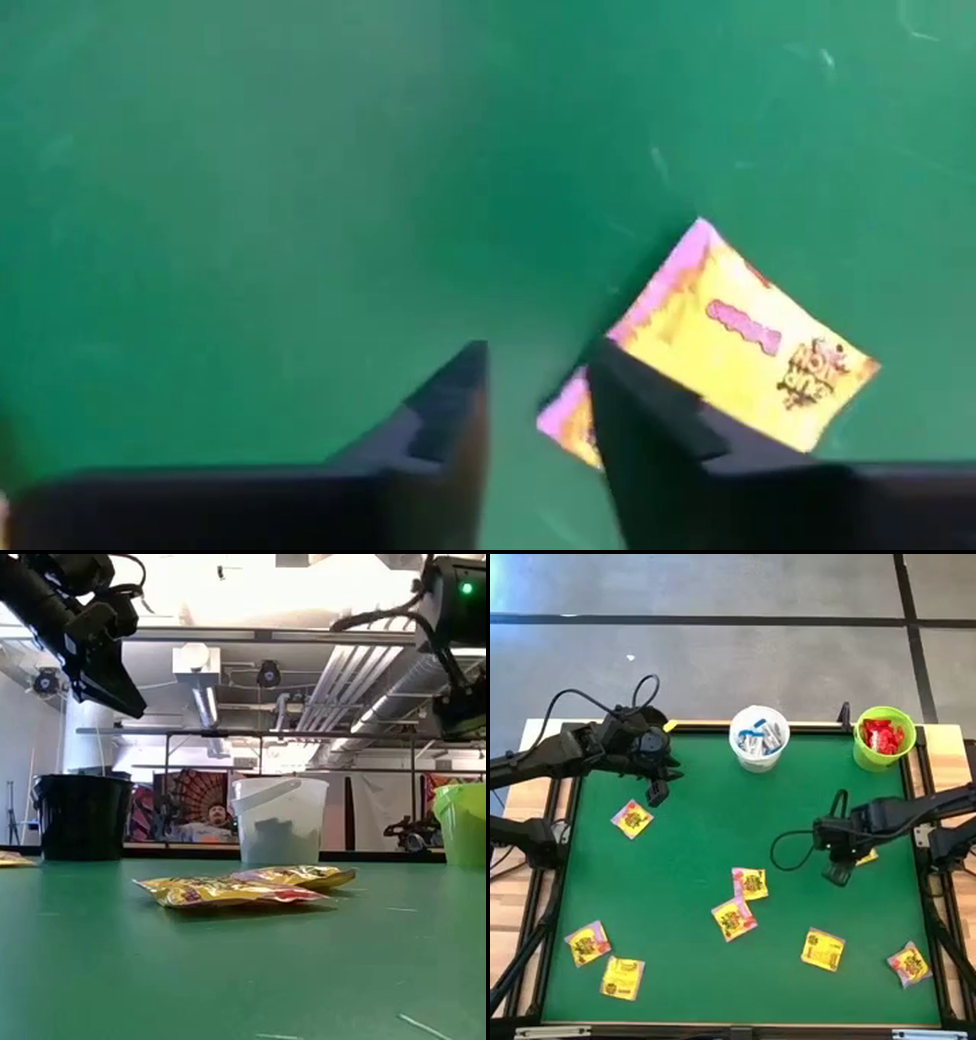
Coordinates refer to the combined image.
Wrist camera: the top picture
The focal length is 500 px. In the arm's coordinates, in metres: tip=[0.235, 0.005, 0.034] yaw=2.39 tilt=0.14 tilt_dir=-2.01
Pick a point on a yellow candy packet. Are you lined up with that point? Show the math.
Yellow candy packet: at (731, 350)
Going straight down, the gripper lands at: (538, 307)
Offset right in the picture ≈ 0.058 m
Offset up in the picture ≈ -0.013 m
Picture right, in the arm's axes = (cos(yaw), sin(yaw)) = (cos(2.39), sin(2.39)) = (-0.731, 0.683)
Picture up, in the arm's axes = (-sin(yaw), cos(yaw)) = (-0.683, -0.731)
Move = offset right × picture right + offset up × picture up = 0.058 × (-0.731, 0.683) + (-0.013) × (-0.683, -0.731) = (-0.034, 0.049) m
Goal = tip + move = (0.235, 0.005) + (-0.034, 0.049) = (0.201, 0.054) m
Length of the move = √((-0.034)² + 0.049²) = 0.060 m
Lined up (within 0.02 m)? 0.060 ≥ 0.02, so no
